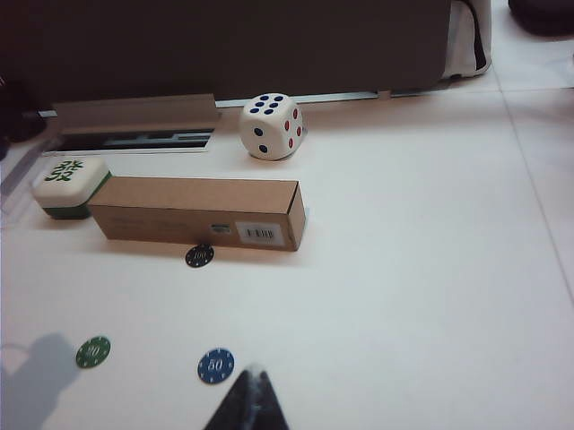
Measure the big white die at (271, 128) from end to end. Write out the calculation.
True span ≈ 10.9 cm
Endpoints: (271, 93), (271, 159)
Span in pixels = 159 − 93 = 66 px
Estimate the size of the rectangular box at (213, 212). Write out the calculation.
True span ≈ 29.9 cm
Endpoints: (89, 207), (304, 216)
Span in pixels = √((304 − 89)² + (216 − 207)²) = 215 px
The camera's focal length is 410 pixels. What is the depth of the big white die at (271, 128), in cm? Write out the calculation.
Distance from the camera = focal length × true span ÷ span in pixels = 410 × 10.9 ÷ 66 = 67.7 cm
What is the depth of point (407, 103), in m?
0.747
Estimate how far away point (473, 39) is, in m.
0.720
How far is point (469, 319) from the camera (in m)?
0.422
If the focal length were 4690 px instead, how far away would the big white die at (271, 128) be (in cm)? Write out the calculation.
Distance from the camera = focal length × true span ÷ span in pixels = 4690 × 10.9 ÷ 66 = 774.6 cm
